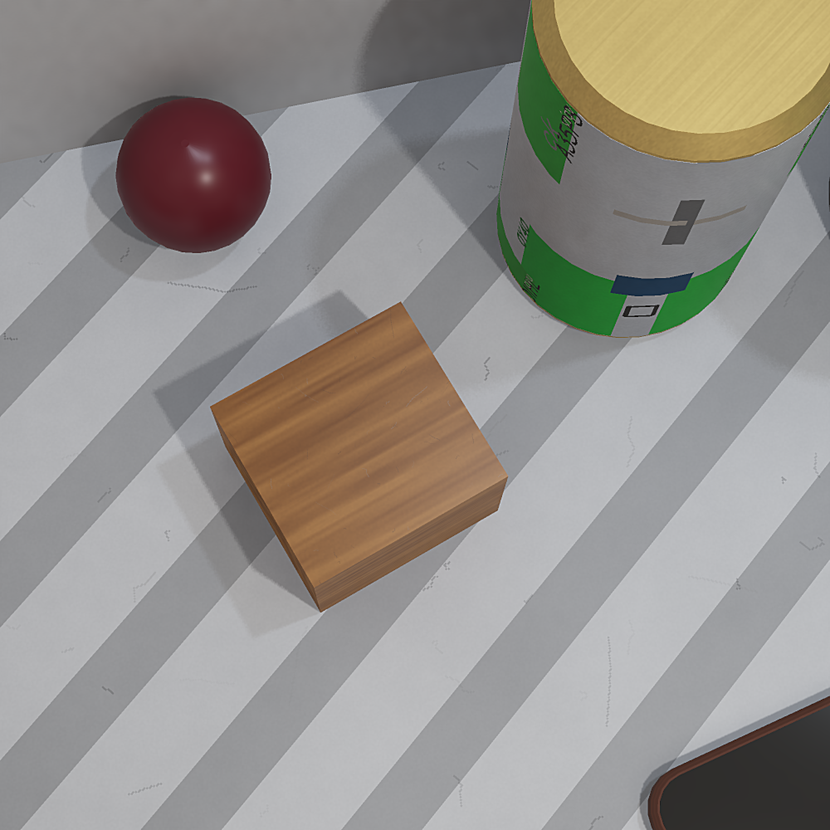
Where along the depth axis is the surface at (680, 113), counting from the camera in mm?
328
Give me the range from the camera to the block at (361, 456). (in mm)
394
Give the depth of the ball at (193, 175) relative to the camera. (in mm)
413
